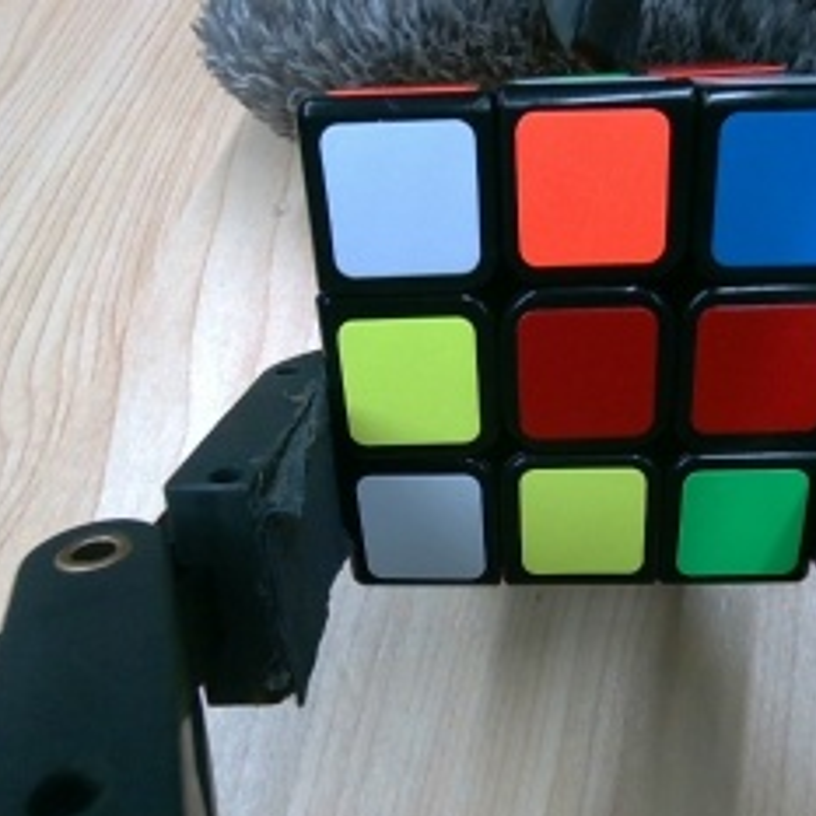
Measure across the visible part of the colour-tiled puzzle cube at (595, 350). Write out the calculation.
Real size ≈ 5.5 cm
Edges: (595, 78), (595, 579)
Apparent size = 579 − 78 = 501 px
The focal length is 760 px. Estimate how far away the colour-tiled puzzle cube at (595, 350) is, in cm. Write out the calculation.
Distance from the camera = focal length × real size ÷ apparent size = 760 × 5.5 ÷ 501 = 8.3 cm
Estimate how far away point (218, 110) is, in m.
0.201
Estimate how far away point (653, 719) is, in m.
0.124
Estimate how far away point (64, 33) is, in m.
0.223
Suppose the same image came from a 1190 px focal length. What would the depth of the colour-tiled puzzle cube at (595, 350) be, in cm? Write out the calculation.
Distance from the camera = focal length × real size ÷ apparent size = 1190 × 5.5 ÷ 501 = 13.1 cm
